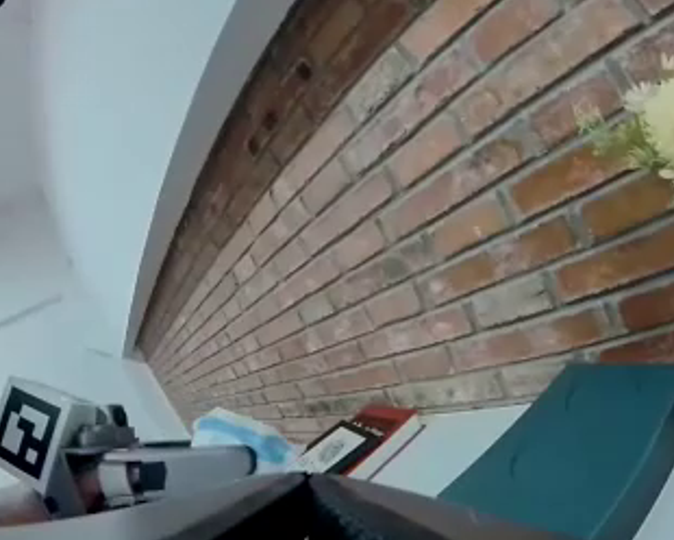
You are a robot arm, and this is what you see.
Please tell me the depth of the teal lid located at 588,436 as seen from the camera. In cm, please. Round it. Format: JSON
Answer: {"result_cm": 24}
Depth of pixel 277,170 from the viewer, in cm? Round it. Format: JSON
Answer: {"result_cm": 64}
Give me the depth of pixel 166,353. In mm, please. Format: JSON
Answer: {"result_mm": 1723}
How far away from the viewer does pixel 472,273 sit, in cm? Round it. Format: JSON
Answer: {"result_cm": 45}
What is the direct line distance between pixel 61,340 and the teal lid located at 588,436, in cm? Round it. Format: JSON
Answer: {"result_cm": 310}
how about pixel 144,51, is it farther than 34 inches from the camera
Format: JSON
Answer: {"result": false}
